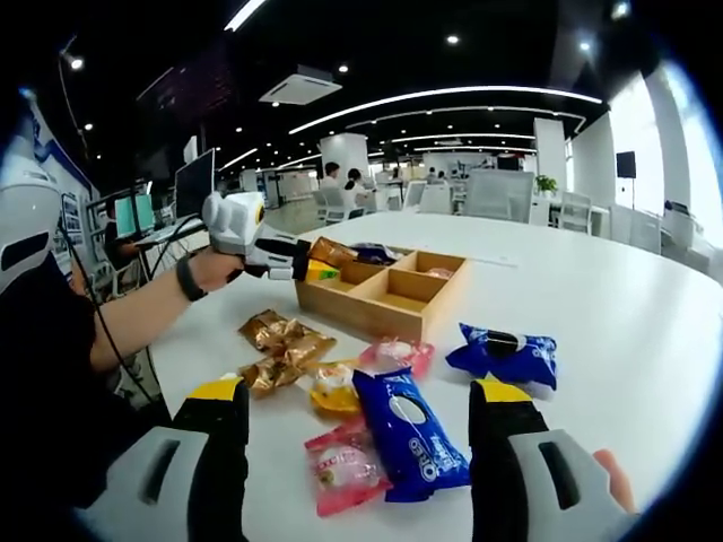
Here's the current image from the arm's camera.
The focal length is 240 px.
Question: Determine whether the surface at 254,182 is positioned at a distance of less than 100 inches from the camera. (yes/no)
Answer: no

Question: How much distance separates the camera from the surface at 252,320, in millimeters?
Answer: 302

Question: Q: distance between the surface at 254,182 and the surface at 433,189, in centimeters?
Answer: 397.8

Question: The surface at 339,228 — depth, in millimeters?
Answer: 914

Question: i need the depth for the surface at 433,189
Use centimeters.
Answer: 442.8

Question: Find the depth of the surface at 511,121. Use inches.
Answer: 154.1

